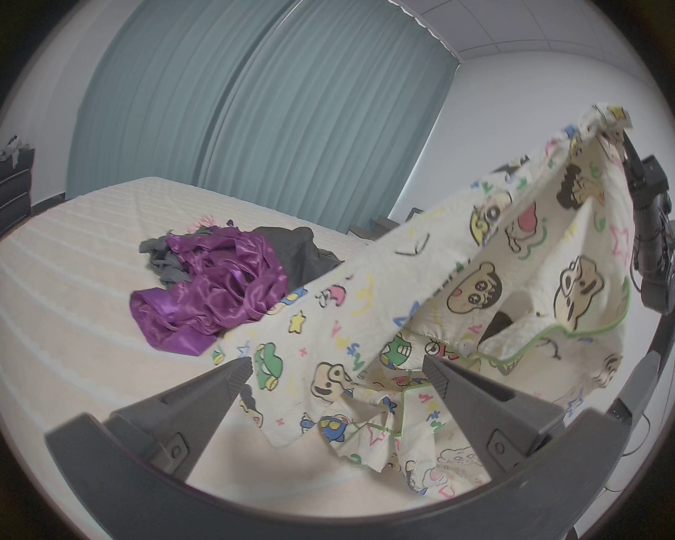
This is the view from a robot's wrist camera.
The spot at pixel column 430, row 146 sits 147.9 centimeters from the camera.
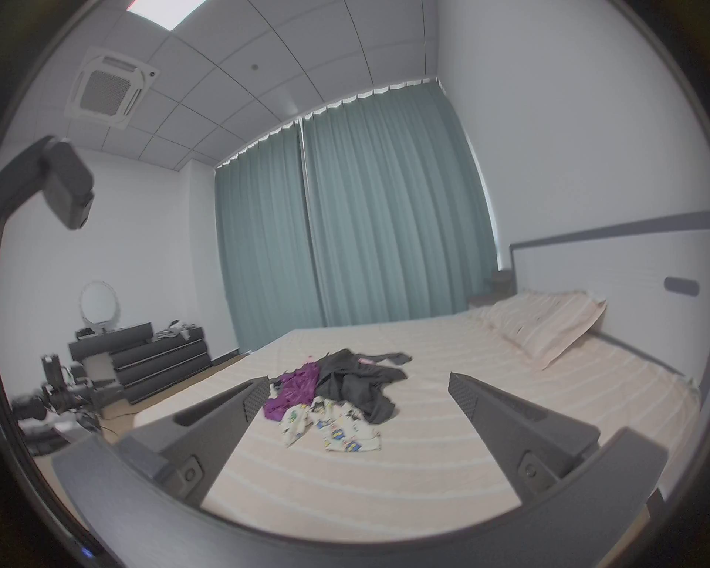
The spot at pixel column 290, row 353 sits 116.5 centimeters from the camera.
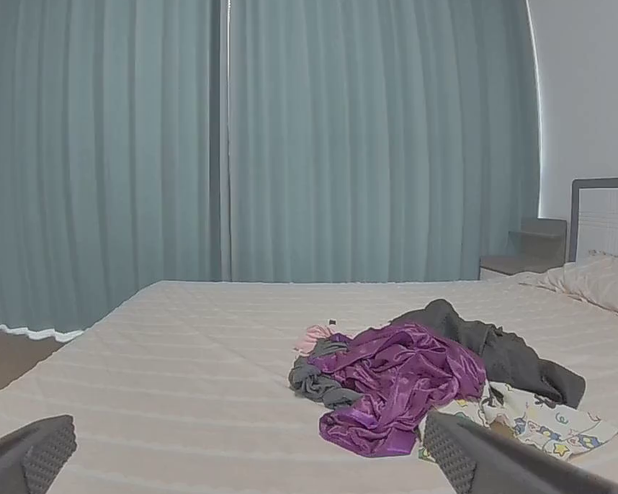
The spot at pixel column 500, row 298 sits 128.6 centimeters from the camera.
